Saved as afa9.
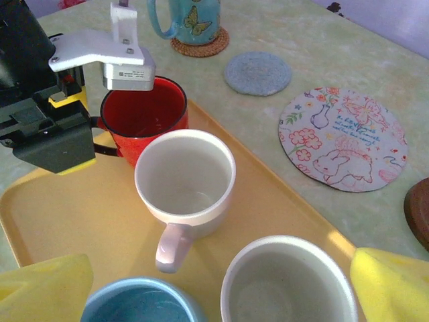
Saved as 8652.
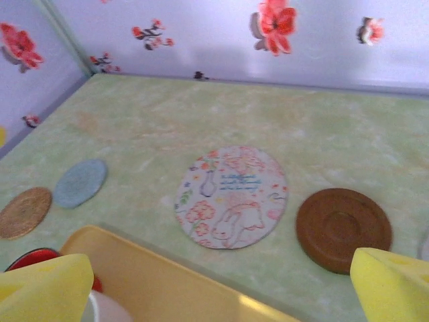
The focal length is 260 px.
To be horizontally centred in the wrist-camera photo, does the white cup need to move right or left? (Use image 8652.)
right
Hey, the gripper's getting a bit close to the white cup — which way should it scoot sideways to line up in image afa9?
right
